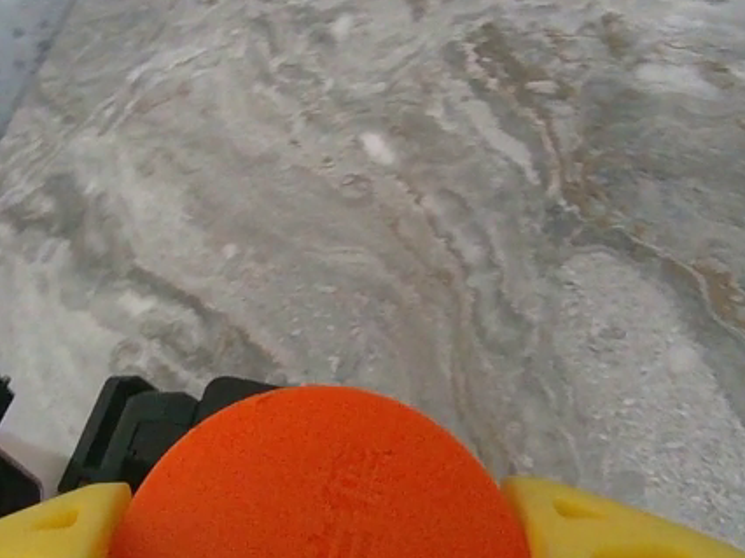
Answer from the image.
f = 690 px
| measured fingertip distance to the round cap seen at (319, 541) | 1.6 centimetres |
